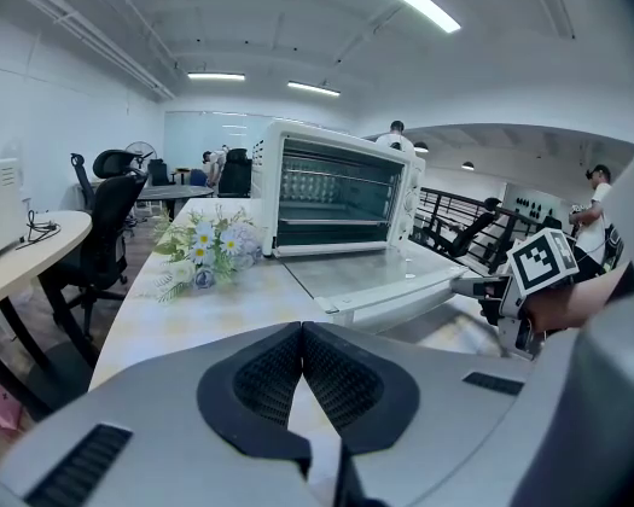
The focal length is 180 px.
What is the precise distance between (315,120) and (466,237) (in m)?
4.640

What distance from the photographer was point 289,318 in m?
0.267

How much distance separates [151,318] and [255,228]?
243mm

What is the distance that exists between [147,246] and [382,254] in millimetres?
2742

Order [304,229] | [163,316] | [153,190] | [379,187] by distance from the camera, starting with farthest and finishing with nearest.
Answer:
[153,190], [379,187], [304,229], [163,316]

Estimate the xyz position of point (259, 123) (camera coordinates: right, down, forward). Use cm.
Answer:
(-149.4, -342.4, 396.0)

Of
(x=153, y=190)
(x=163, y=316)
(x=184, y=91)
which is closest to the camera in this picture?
(x=163, y=316)

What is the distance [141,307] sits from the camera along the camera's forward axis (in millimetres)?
207

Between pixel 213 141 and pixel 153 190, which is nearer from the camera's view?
pixel 153 190

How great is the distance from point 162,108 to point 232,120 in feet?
6.870

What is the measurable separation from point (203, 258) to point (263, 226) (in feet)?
0.443

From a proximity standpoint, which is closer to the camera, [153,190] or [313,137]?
[313,137]

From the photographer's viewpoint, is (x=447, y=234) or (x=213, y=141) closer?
(x=447, y=234)

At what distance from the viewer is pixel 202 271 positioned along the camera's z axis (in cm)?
27.3

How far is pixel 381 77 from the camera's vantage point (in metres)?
3.457

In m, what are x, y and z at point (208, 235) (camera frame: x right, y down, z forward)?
(-0.175, -0.026, 0.263)

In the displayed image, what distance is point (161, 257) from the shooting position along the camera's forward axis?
12.99 inches

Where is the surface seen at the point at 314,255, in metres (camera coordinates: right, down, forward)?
(-0.006, 0.005, 0.468)

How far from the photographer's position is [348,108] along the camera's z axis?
4330 millimetres

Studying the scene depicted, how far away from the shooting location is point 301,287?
341 mm

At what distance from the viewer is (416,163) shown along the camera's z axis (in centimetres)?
40.3

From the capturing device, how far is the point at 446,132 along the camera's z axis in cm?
303.9

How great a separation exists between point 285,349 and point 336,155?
38.9 cm
